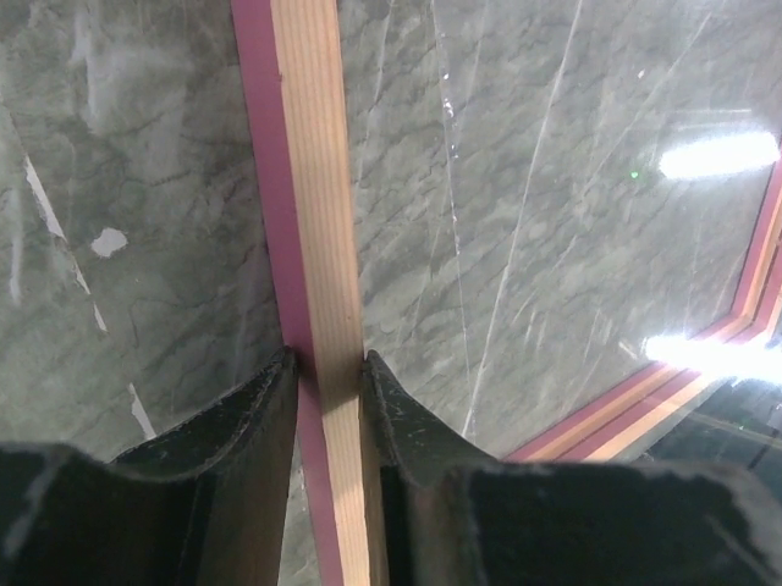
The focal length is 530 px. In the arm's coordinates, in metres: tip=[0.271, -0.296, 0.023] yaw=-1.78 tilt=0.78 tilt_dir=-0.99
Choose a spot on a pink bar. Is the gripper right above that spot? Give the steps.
Pink bar: pixel (319, 499)
Going straight down, the gripper lands at: (327, 358)
Offset right in the picture ≈ 0.000 m
Offset up in the picture ≈ -0.054 m
Picture right, in the arm's axes = (cos(yaw), sin(yaw)) = (cos(-1.78), sin(-1.78)) = (-0.208, -0.978)
Picture up, in the arm's axes = (-sin(yaw), cos(yaw)) = (0.978, -0.208)
Move = offset right × picture right + offset up × picture up = 0.000 × (-0.208, -0.978) + (-0.054) × (0.978, -0.208) = (-0.053, 0.011) m
New position = tip + move = (0.271, -0.296) + (-0.053, 0.011) = (0.218, -0.285) m
Distance to move = √((-0.053)² + 0.011²) = 0.054 m
Lined up (within 0.02 m)? 0.054 ≥ 0.02, so no
